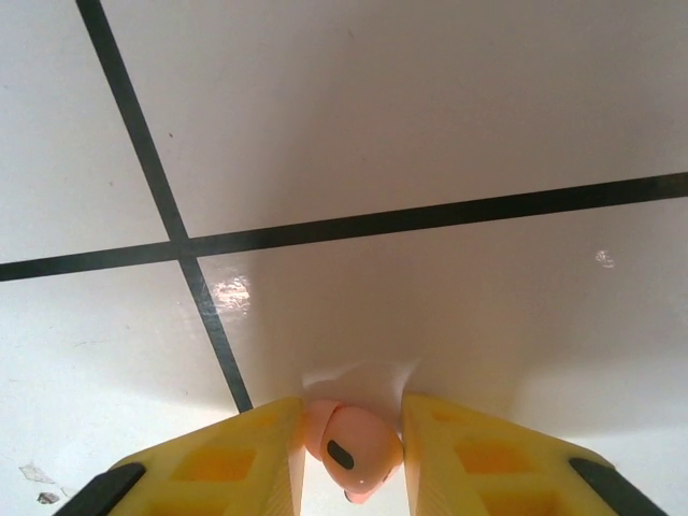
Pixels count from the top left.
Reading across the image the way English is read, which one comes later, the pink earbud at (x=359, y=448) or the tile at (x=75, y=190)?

the pink earbud

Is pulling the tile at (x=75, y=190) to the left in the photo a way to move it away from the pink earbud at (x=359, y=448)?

yes

